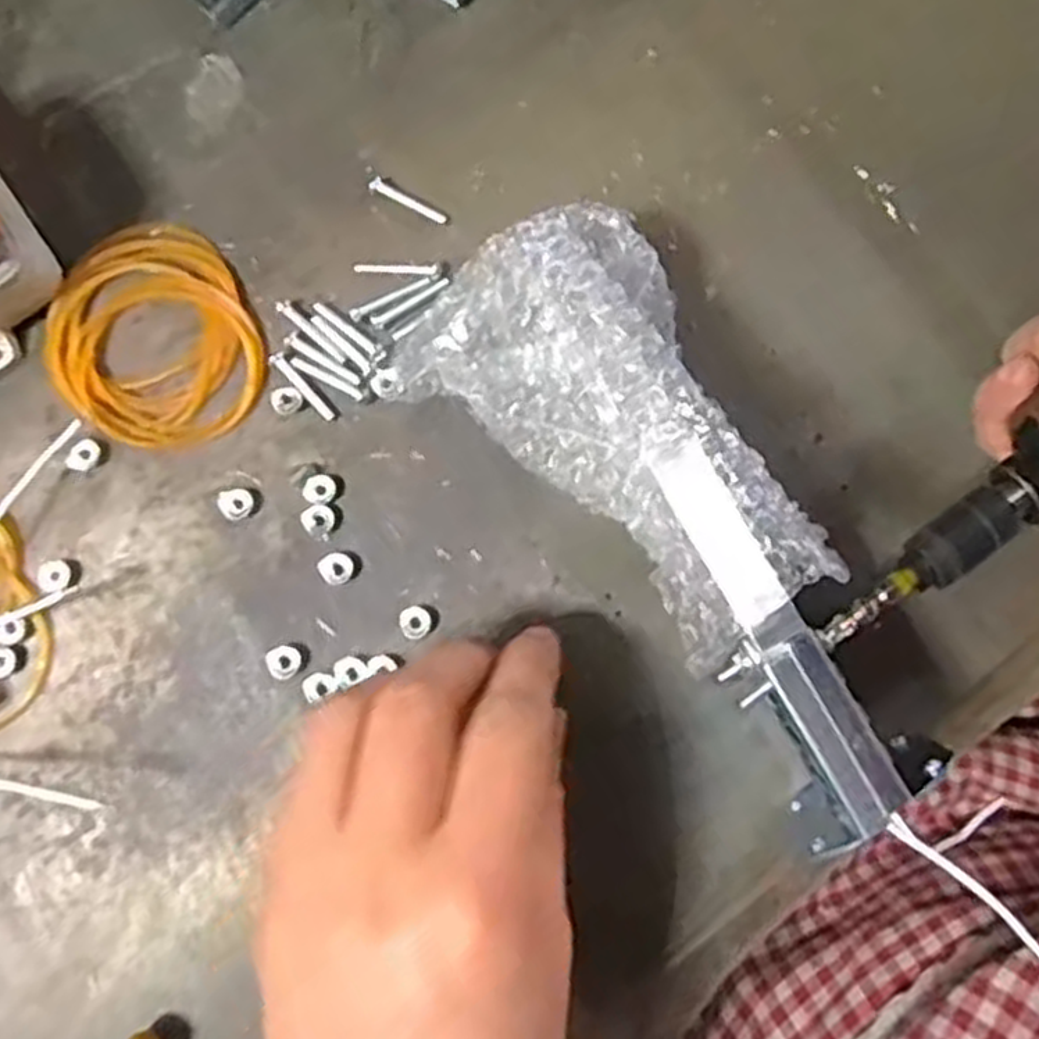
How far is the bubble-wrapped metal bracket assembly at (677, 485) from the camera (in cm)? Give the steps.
Endpoints: (462, 265), (938, 771)
Physical span: about 19.1 cm
Span in pixels = sqrt((938 - 462)^2 + (771 - 265)^2) = 695 px
Focal length: about 970 px
Depth = focal length * physical span / span in pixels = 970 * 19.1 / 695 = 26.7 cm
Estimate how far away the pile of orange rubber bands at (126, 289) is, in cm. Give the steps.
Endpoints: (42, 338), (266, 340)
Physical span: about 7.0 cm
Span in pixels = sqrt((266 - 42)^2 + (340 - 338)^2) = 224 px
Depth = focal length * physical span / span in pixels = 970 * 7.0 / 224 = 30.3 cm
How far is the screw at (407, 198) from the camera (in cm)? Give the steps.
Endpoints: (369, 180), (449, 220)
Physical span: about 3.0 cm
Span in pixels = sqrt((449 - 369)^2 + (220 - 180)^2) = 89 px
Depth = focal length * physical span / span in pixels = 970 * 3.0 / 89 = 32.7 cm
